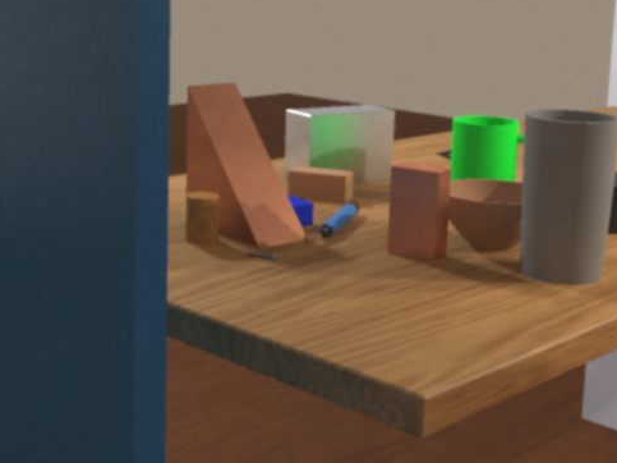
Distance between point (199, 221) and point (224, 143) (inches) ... 3.7 inches
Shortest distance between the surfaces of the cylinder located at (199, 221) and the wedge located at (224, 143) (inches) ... 0.6 inches
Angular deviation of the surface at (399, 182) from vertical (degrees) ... 0°
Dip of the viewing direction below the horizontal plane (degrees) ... 14°
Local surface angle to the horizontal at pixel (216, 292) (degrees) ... 0°
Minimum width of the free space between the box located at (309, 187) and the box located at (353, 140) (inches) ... 0.9 inches
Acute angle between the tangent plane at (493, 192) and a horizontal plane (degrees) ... 68°
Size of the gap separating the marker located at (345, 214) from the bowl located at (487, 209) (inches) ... 4.1 inches
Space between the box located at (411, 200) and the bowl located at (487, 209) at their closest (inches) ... 0.4 inches
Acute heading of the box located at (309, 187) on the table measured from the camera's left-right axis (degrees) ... 18°
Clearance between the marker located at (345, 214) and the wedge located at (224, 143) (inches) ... 0.5 inches
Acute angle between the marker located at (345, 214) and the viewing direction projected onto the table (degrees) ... 15°
